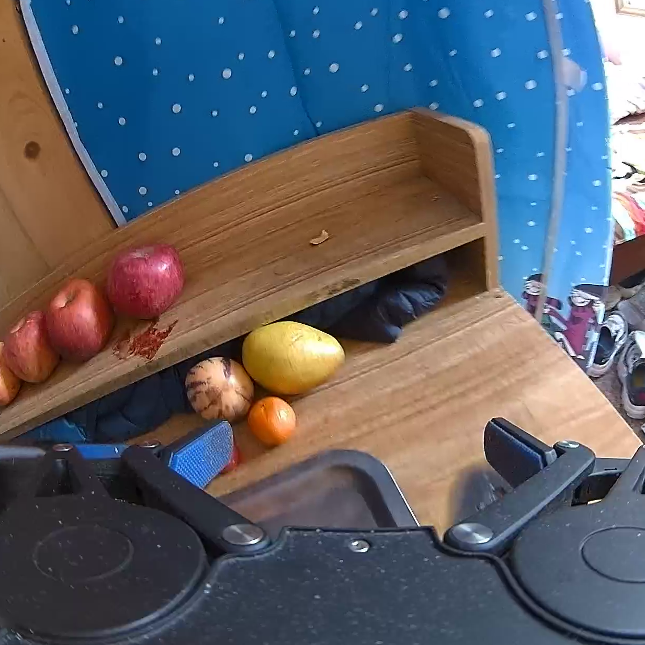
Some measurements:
The yellow fruit @ (291, 357) — depth? Tell me briefly.
=> About 10.4 inches.
The metal tray @ (323, 490) — depth? Tell me briefly.
=> About 9.1 inches.
The dotted blue panel @ (275, 71) — depth? Tell me briefly.
=> About 10.4 inches.
The dark blue jacket @ (385, 302) — depth? Tell me briefly.
=> About 11.9 inches.
The striped melon-like fruit @ (219, 388) — depth? Tell me briefly.
=> About 10.3 inches.
The wooden shelf @ (354, 213) — depth? Tell me briefly.
=> About 13.0 inches.
